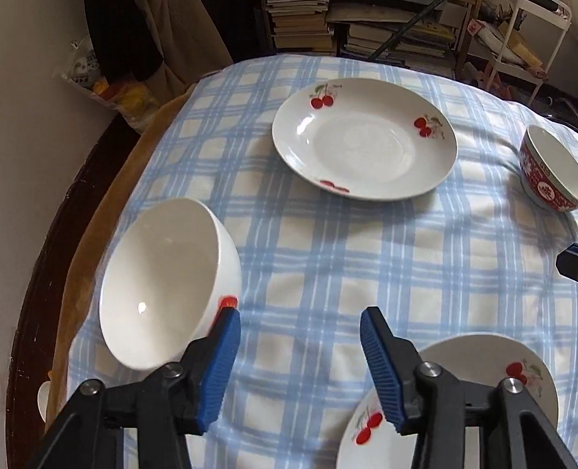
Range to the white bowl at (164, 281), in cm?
I'd say 24.2 cm.
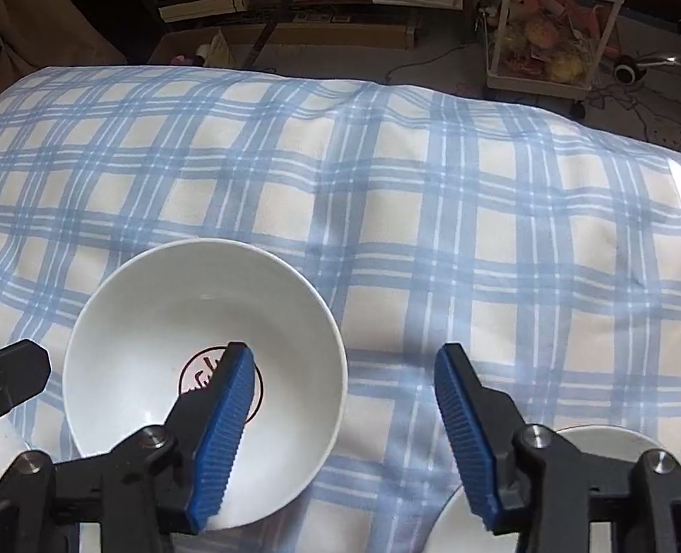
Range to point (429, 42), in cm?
I'd say 79.5 cm.
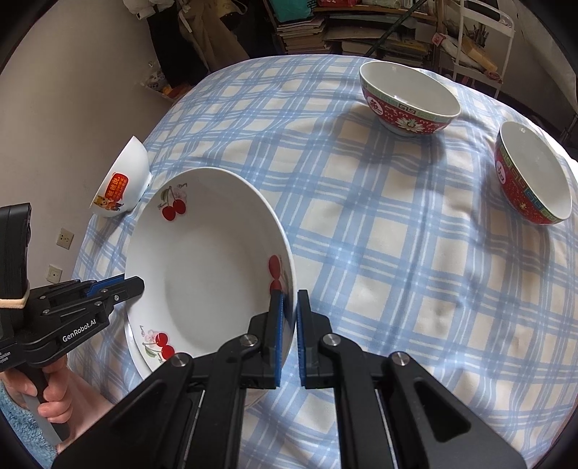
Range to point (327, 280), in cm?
I'd say 16.8 cm.
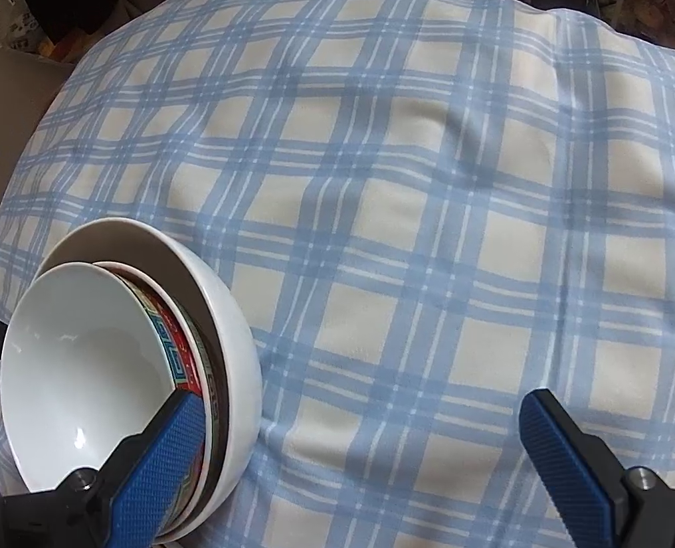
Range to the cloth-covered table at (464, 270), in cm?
I'd say 16.9 cm.
